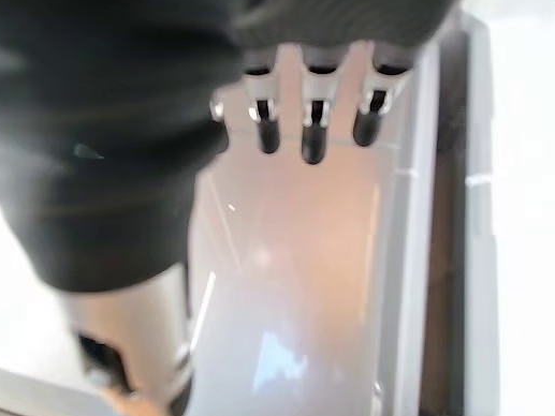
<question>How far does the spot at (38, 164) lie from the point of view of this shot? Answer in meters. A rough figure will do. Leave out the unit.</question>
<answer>0.05</answer>
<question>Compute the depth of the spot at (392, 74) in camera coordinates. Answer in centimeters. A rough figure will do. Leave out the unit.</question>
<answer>14</answer>
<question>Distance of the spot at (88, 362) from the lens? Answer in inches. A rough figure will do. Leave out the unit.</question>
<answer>3</answer>
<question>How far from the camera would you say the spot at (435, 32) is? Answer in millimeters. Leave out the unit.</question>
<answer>74</answer>
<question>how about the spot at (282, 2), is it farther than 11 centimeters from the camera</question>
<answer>no</answer>
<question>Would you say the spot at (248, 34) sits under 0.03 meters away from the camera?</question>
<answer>no</answer>
